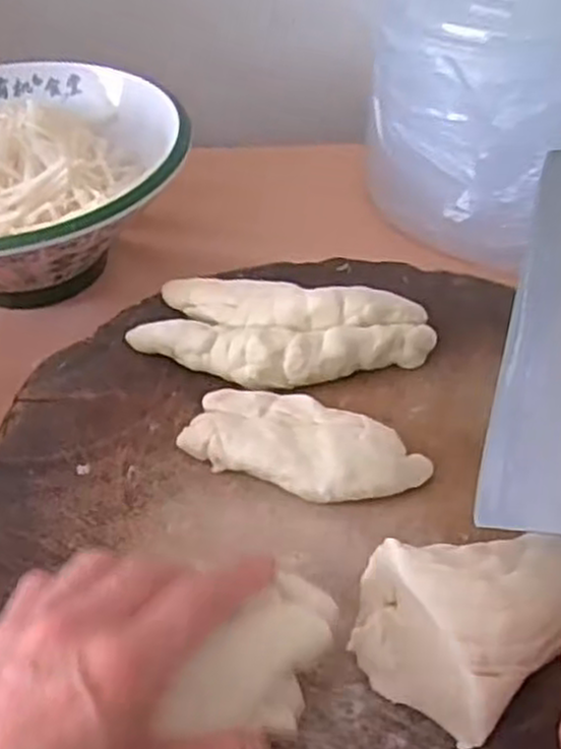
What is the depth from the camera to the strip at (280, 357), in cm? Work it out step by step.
Edge pixels: (125, 340), (434, 348)
Physical size parallel to the image plane ≈ 16.3 cm
Size in pixels = √((434 - 125)² + (348 - 340)²) = 309 px
Focal length ≈ 800 px
Distance from the camera = focal length × physical size / size in pixels = 800 × 16.3 / 309 = 42.2 cm
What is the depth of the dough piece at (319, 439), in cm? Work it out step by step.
Edge pixels: (199, 415), (423, 484)
Physical size parallel to the image plane ≈ 11.2 cm
Size in pixels = √((423 - 199)² + (484 - 415)²) = 234 px
Distance from the camera = focal length × physical size / size in pixels = 800 × 11.2 / 234 = 38.3 cm
